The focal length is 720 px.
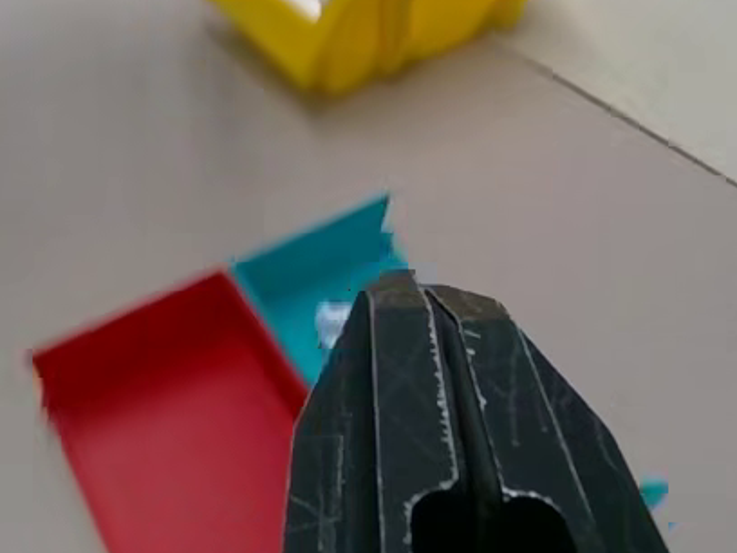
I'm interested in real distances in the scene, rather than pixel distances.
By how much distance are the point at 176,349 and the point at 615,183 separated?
0.218m

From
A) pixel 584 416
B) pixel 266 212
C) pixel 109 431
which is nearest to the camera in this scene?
pixel 584 416

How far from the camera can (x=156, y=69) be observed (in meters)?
0.380

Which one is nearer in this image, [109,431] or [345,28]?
[109,431]

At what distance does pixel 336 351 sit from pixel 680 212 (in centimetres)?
30.0

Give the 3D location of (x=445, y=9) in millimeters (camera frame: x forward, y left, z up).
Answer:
(367, -40, 139)

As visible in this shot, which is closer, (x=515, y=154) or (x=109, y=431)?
(x=109, y=431)

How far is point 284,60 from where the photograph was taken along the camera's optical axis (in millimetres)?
344

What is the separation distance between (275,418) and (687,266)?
0.191 metres

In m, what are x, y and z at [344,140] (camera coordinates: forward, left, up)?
(0.350, 0.012, 0.067)

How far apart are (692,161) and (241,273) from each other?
0.236m

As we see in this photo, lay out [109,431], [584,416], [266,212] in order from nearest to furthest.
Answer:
[584,416] < [109,431] < [266,212]

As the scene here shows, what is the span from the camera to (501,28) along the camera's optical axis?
1.359 ft

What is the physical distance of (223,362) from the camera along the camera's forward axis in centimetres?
26.7

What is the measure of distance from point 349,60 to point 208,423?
188 millimetres

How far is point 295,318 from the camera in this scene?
0.276 m

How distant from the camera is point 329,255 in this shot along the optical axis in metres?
0.281

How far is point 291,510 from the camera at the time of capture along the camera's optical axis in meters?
0.060

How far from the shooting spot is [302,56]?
33.4cm

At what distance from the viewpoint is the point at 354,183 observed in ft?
1.087

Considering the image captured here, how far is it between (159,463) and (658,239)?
0.231 metres

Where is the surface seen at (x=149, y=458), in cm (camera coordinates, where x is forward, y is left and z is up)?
(24.4, 7.5, -6.2)
